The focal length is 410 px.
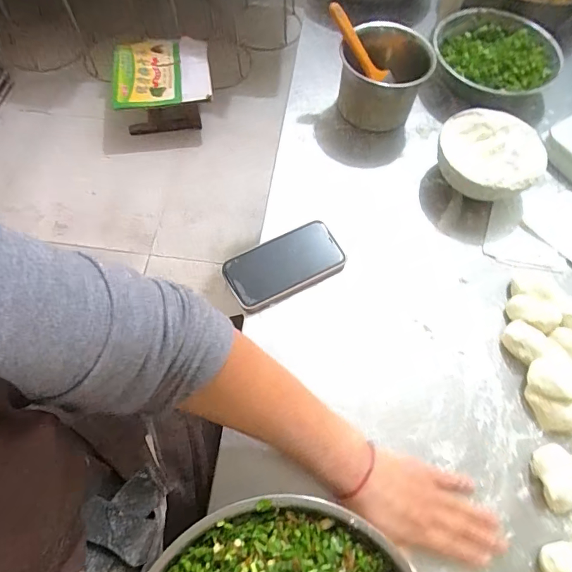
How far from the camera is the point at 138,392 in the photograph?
0.911 feet

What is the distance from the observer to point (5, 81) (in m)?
1.606

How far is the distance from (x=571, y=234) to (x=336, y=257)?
334mm

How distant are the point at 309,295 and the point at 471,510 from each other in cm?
28.4

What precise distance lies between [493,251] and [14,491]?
564mm

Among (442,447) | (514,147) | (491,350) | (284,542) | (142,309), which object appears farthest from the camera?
(514,147)

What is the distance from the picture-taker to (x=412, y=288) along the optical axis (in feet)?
1.716

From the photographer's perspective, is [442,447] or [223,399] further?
[442,447]

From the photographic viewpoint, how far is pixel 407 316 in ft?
1.659

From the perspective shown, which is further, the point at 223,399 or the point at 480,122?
the point at 480,122

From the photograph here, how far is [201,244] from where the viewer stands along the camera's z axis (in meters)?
1.551

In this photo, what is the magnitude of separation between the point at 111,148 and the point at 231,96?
0.567 metres

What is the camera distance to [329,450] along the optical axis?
14.25 inches

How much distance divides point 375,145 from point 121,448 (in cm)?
53.4

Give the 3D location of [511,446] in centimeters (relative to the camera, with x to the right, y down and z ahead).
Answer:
(24.5, 17.4, 44.7)

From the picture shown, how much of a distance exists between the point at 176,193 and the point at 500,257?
139.5 cm

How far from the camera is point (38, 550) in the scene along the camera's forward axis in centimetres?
18.3

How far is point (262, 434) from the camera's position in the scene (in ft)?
1.162

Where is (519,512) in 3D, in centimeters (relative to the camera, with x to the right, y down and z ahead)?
(24.0, 23.3, 42.2)

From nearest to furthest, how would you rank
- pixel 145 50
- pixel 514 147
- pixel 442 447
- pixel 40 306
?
pixel 40 306 < pixel 442 447 < pixel 514 147 < pixel 145 50

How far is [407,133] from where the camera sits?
2.098 feet

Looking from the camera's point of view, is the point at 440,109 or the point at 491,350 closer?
the point at 491,350

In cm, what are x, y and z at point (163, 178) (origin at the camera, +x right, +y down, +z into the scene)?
(-49.5, -43.4, 166.2)
